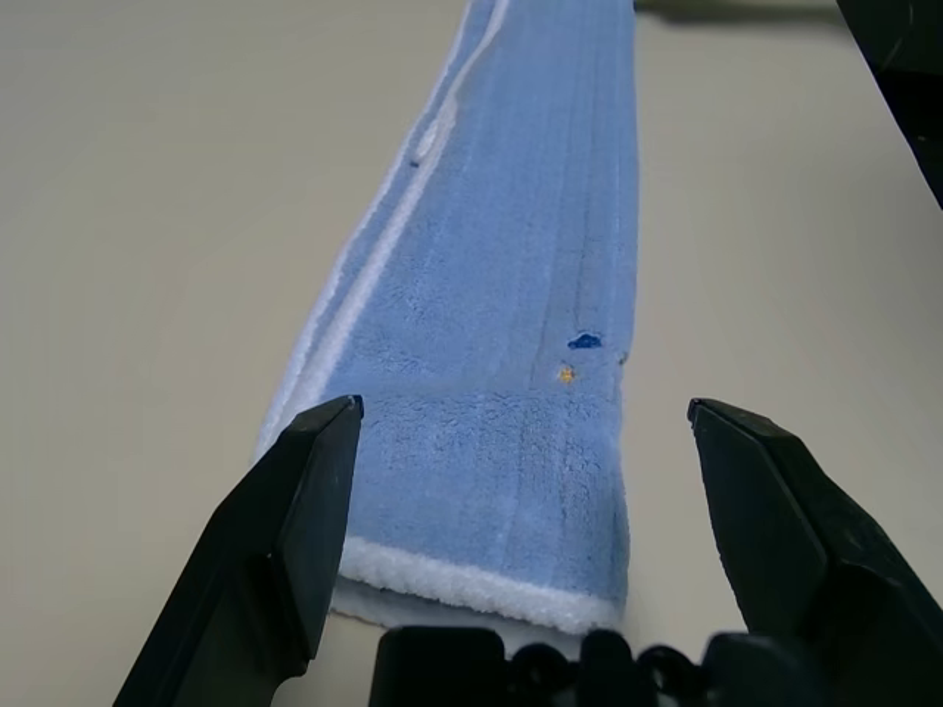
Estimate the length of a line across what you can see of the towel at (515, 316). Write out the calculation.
True span ≈ 11.6 cm
Edge pixels: (312, 311), (632, 320)
Span in the image = √((632 − 312)² + (320 − 311)²) = 320 px
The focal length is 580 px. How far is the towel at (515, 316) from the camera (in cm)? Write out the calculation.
Distance from the camera = focal length × true span / span in the image = 580 × 11.6 / 320 = 21.0 cm
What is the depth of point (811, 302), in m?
0.226
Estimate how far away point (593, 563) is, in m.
0.152
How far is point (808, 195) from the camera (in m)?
0.270
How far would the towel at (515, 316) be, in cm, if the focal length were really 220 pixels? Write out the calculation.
Distance from the camera = focal length × true span / span in the image = 220 × 11.6 / 320 = 8.0 cm
